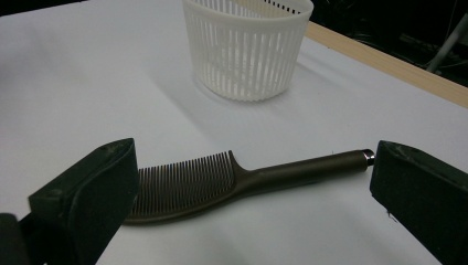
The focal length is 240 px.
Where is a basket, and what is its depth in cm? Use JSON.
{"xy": [246, 32], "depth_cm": 20.0}
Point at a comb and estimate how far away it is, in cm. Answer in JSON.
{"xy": [185, 188], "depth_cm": 18.5}
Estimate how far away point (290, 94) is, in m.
0.276
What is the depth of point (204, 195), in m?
0.178
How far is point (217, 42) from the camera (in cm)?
21.8
